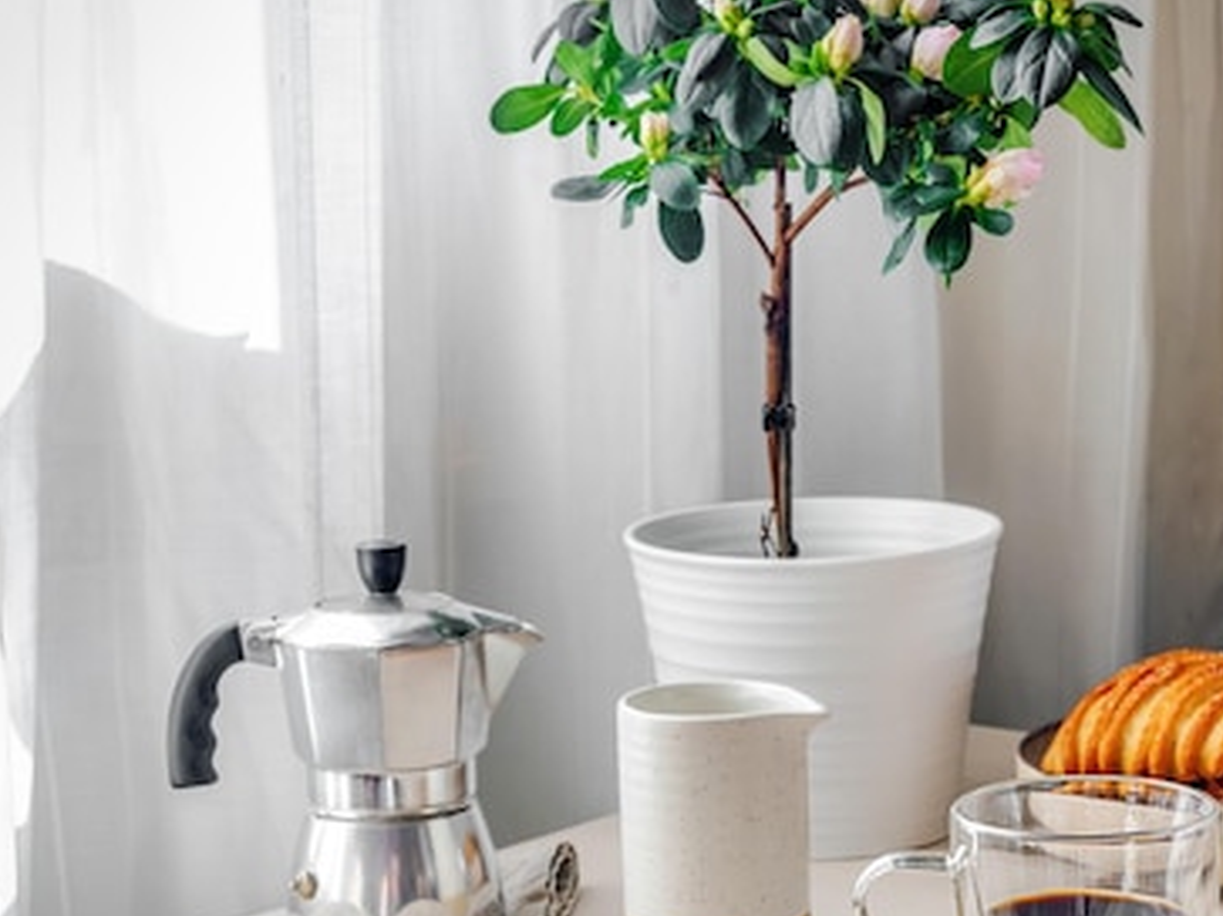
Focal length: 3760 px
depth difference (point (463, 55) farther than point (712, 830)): 0.32 metres
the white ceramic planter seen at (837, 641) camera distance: 1.65 metres
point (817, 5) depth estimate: 1.61 metres
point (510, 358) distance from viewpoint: 1.84 metres
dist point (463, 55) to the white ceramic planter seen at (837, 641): 0.36 metres
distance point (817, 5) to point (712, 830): 0.38 metres
